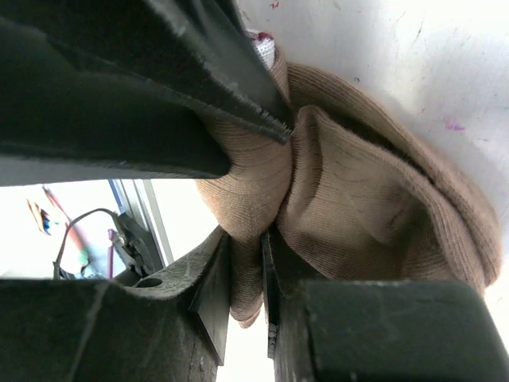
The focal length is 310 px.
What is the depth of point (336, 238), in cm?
12.2
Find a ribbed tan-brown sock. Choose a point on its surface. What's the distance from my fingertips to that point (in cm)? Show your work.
Where the fingertips would meet: at (249, 228), depth ~ 14.9 cm
Ribbed tan-brown sock: at (367, 202), depth ~ 10.7 cm
Forward = object depth - fingertip depth = 10.7 - 14.9 = -4.2 cm
Right of the fingertips ~ 4.1 cm
Down from the fingertips ~ -1.4 cm
Total distance = sqrt(forward**2 + right**2 + down**2) = sqrt((-4.2)**2 + 4.1**2 + (-1.4)**2) = 6.0 cm
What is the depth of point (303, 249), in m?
0.13
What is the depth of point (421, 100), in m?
0.08
